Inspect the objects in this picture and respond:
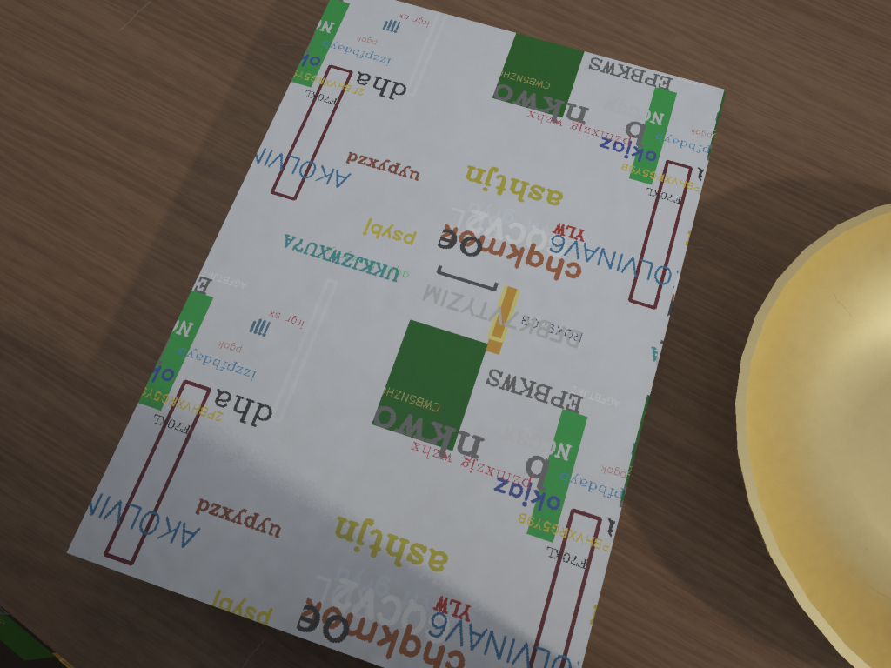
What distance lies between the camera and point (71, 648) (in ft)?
0.813

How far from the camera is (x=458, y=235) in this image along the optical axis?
0.263 metres

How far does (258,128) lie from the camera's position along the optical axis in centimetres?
31.3

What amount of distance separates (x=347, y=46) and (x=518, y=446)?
0.161 metres

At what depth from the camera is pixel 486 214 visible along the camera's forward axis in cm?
26.6

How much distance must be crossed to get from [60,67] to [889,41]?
0.347m

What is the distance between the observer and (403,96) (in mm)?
282

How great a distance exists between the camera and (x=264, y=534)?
0.230 metres

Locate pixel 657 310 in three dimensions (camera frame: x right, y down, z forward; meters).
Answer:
(0.069, -0.008, 0.255)

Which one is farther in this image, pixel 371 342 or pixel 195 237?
pixel 195 237

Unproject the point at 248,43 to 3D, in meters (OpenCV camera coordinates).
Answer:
(-0.083, -0.122, 0.326)

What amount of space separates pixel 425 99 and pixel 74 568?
200 millimetres

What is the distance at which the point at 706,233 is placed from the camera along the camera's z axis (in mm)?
298

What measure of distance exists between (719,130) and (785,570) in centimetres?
17.7

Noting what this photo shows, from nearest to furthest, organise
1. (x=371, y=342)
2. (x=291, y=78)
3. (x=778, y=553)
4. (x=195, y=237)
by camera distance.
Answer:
(x=778, y=553), (x=371, y=342), (x=195, y=237), (x=291, y=78)

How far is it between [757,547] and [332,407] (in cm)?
14.8

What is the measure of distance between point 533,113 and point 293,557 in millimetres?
171

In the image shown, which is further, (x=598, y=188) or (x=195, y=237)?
(x=195, y=237)

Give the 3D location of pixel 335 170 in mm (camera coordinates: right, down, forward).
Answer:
(-38, -57, 271)

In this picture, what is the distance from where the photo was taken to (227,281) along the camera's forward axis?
0.844 feet

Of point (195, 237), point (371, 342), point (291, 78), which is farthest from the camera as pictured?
point (291, 78)

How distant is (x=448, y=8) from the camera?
0.333 metres
